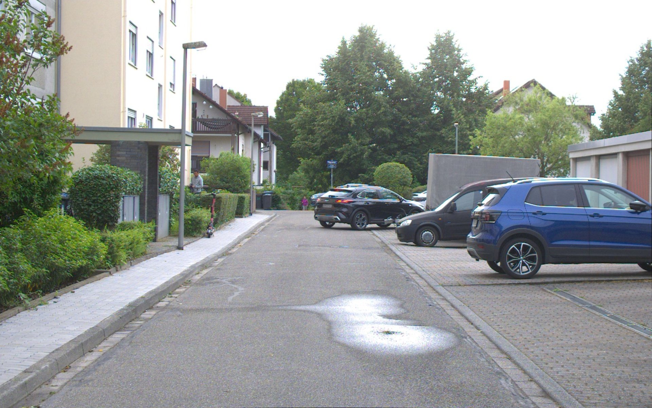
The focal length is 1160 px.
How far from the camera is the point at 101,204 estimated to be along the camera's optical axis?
74.1 ft

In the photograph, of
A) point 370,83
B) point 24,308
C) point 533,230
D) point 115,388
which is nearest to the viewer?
point 115,388

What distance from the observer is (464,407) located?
803cm

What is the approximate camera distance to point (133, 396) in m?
8.51

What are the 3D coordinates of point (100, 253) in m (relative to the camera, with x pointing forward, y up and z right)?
(16.30, -0.75, -3.13)

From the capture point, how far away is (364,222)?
3899 centimetres

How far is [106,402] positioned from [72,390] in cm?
64

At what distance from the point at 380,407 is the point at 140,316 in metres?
5.83

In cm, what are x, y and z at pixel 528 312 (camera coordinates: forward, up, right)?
(1423, -137, 250)

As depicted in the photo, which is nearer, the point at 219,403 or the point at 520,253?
the point at 219,403

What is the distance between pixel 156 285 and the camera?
1648 centimetres

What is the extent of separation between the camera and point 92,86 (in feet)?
117

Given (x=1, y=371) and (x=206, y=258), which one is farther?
(x=206, y=258)

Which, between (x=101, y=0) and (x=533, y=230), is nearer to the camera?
(x=533, y=230)

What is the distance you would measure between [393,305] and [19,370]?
666 centimetres

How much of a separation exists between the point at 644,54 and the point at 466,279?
190ft

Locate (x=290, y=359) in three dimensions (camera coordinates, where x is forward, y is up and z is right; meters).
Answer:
(10.07, -1.37, -0.29)

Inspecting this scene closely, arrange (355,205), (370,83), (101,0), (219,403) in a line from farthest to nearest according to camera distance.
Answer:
1. (370,83)
2. (355,205)
3. (101,0)
4. (219,403)

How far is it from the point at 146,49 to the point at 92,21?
3.35 metres

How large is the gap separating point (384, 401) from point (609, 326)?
541 centimetres

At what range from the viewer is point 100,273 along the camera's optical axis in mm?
17537

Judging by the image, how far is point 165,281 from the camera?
17229 millimetres

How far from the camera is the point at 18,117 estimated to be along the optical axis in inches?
491
